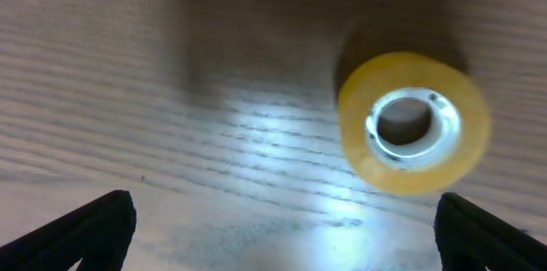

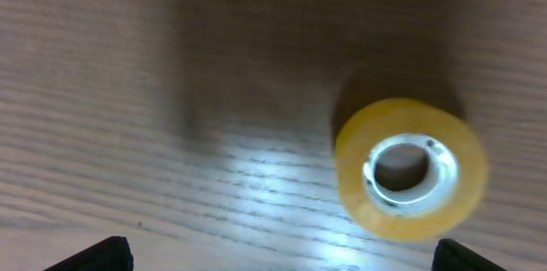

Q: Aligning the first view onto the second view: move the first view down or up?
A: down
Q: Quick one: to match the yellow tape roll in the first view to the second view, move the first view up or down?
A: down
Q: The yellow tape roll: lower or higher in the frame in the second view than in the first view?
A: lower
